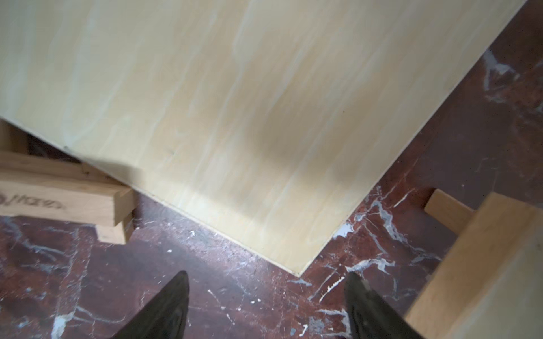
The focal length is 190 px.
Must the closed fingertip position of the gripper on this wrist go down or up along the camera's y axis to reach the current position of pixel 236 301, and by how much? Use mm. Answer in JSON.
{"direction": "down", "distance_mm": 60}

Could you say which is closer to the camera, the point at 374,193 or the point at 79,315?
the point at 374,193

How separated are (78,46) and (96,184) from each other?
0.07 meters

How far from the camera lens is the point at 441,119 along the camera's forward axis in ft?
0.45

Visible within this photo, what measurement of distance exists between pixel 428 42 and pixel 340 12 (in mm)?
59

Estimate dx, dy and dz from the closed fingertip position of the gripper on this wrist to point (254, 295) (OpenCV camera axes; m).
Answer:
(-0.010, 0.054, 0.077)

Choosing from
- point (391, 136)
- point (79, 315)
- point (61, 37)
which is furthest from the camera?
point (79, 315)

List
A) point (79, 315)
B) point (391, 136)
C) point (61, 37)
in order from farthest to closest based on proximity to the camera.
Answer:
point (79, 315) → point (391, 136) → point (61, 37)

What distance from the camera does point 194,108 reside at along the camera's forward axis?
11.2 cm

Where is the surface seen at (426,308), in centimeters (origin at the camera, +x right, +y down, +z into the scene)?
(10.3, 8.3, 12.2)

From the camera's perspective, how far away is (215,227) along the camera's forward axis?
137 millimetres

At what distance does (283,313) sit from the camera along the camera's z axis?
17.7 centimetres

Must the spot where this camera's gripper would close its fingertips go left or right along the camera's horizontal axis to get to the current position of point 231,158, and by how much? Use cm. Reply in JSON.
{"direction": "left", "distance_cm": 2.2}

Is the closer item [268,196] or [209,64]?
[209,64]

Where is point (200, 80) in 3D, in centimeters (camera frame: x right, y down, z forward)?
(-3.7, -4.8, 10.8)

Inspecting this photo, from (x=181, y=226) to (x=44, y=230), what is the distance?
0.11 m

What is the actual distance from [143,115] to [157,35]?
0.04 m

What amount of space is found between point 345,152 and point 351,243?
7.7 centimetres

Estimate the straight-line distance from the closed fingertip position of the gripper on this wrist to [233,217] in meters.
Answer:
0.05

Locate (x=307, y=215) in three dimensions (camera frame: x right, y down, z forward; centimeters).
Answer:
(3.2, 3.2, 14.3)

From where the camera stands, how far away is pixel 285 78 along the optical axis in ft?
0.37

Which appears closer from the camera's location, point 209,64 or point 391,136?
point 209,64

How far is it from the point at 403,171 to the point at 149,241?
0.688ft

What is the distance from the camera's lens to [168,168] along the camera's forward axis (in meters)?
0.12

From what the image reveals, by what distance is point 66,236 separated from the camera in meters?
0.15

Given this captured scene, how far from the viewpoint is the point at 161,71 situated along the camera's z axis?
4.12 inches

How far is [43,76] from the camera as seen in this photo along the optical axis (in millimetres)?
100
